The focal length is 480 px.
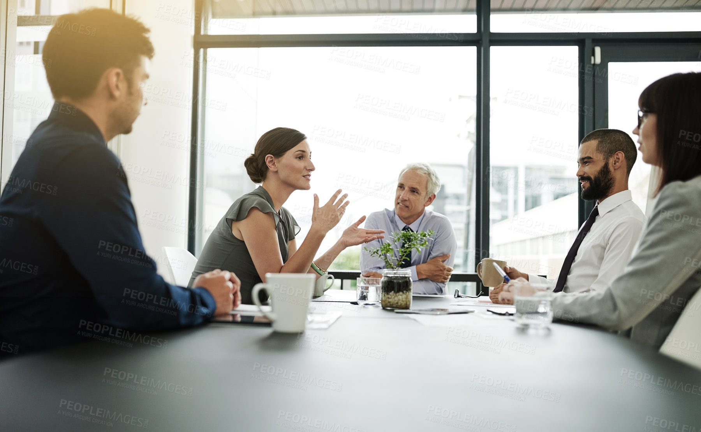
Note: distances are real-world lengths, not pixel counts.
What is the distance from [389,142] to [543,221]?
4.61 ft

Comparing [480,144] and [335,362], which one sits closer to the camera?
[335,362]

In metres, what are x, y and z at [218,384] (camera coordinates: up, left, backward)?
(-0.22, 0.17, -0.61)

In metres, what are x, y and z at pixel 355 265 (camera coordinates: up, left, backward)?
(-0.40, -0.04, -3.83)

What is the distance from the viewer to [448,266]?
270 centimetres

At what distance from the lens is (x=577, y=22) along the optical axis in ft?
12.8

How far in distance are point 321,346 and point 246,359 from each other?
0.53ft

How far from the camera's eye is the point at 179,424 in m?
0.48

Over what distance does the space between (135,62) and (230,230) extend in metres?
0.94

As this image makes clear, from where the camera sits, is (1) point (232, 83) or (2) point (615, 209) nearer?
(2) point (615, 209)

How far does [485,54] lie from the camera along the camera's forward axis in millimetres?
3844

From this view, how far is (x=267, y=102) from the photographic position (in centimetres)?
413

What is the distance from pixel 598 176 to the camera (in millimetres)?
2393

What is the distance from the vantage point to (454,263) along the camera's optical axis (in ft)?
12.5

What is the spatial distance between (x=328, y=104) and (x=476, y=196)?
58.0 inches

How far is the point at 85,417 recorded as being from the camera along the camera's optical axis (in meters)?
0.50

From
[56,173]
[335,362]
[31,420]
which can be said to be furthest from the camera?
[56,173]

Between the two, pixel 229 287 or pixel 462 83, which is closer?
pixel 229 287

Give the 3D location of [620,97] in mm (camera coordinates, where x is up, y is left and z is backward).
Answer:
(946, -2157, -3805)

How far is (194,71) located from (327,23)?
47.8 inches

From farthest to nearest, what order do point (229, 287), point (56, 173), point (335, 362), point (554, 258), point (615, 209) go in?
point (554, 258), point (615, 209), point (229, 287), point (56, 173), point (335, 362)

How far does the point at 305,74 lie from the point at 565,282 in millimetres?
2796

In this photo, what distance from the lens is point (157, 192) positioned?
3826 mm
